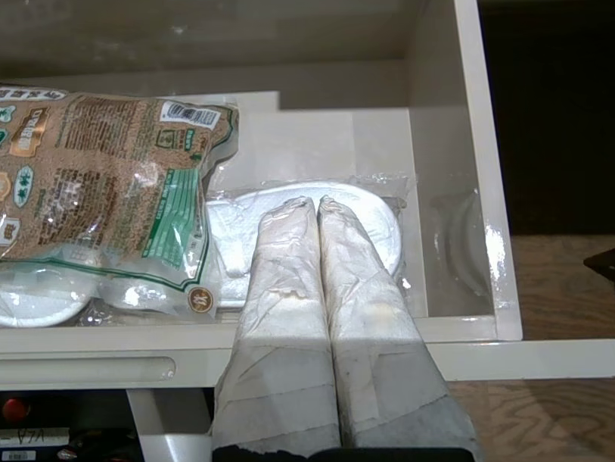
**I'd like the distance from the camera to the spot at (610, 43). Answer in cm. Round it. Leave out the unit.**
98

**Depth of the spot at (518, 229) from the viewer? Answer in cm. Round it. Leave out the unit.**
90

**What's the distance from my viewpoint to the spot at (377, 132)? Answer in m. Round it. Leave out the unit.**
0.50

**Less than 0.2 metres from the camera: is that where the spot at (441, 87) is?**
no

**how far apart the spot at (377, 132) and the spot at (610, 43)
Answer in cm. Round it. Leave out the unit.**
76

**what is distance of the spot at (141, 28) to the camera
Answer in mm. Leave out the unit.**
437

